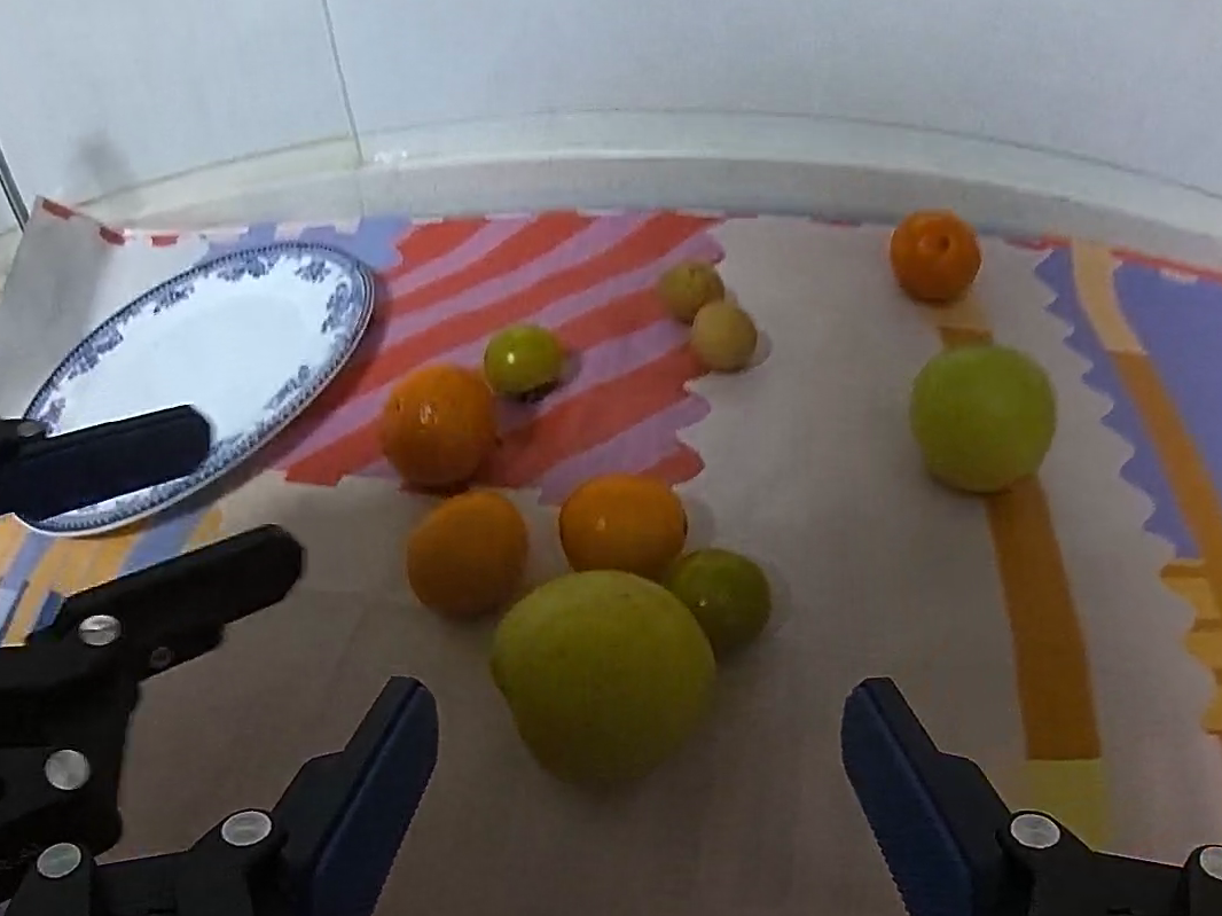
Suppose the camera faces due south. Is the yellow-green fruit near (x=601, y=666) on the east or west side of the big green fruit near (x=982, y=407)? east
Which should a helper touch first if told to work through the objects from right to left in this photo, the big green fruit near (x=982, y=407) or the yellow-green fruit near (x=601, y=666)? the big green fruit
